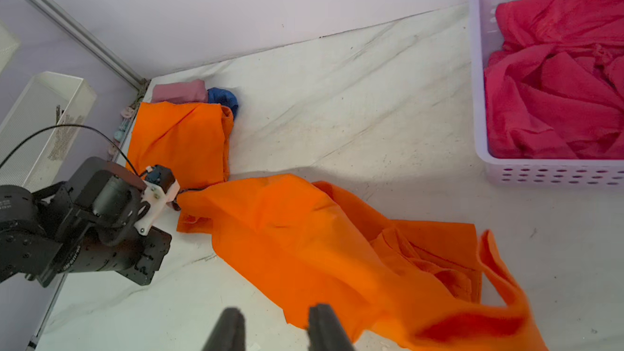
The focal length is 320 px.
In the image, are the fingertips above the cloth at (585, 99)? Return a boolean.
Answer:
false
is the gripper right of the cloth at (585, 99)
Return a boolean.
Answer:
false
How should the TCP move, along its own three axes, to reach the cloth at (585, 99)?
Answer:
right by 350 millimeters / down by 31 millimeters / forward by 281 millimeters
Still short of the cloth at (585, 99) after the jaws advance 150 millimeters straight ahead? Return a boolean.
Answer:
true
